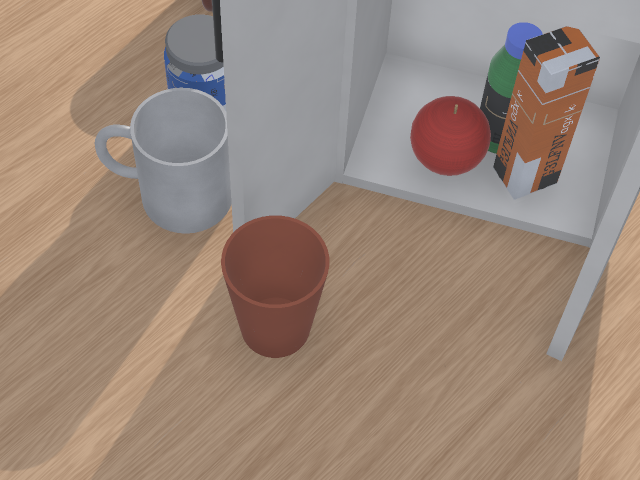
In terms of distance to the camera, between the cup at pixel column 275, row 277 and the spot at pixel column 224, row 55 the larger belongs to the cup at pixel column 275, row 277.
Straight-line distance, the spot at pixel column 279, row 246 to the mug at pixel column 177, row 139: 16.9 cm.
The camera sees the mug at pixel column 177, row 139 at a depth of 107.4 cm.
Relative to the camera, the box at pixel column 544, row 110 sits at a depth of 96.9 cm.
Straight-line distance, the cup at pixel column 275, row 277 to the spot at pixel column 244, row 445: 14.2 cm.
